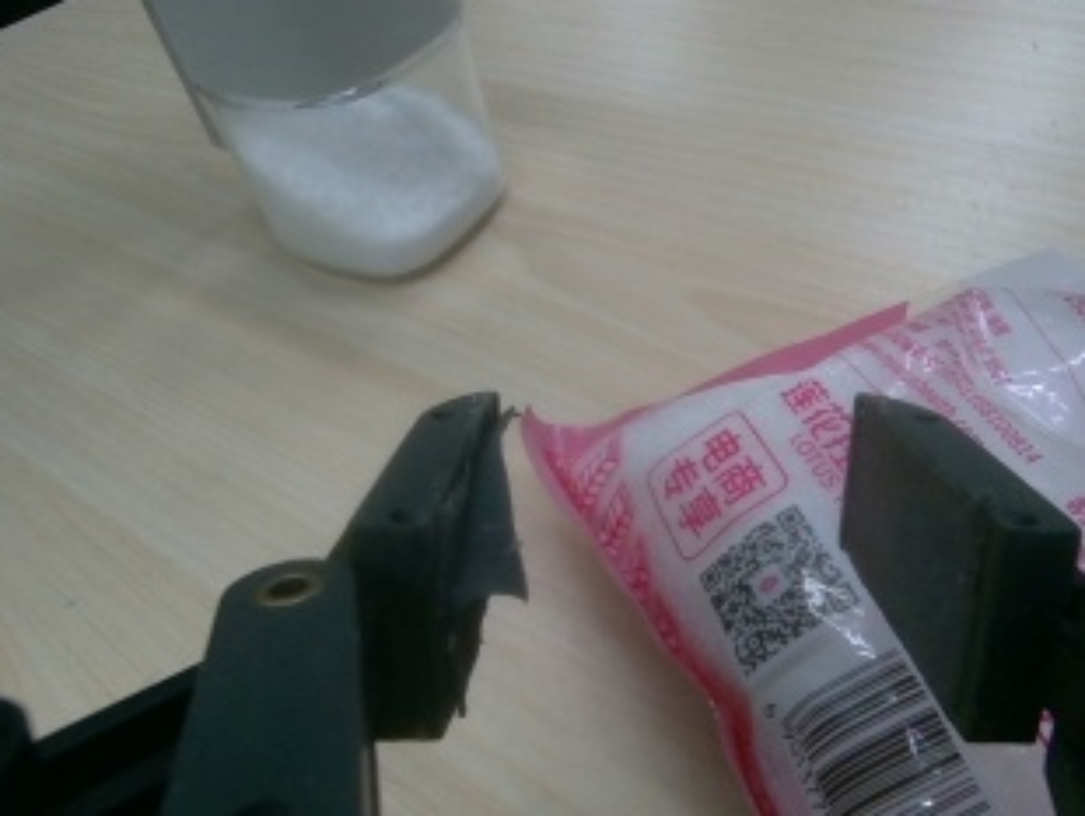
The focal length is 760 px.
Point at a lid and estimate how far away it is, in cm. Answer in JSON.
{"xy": [278, 36], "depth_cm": 19.5}
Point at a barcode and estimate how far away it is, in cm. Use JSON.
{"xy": [866, 730], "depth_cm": 10.2}
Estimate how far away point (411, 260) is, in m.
0.254
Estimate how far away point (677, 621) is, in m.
0.135
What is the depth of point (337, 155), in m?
0.226
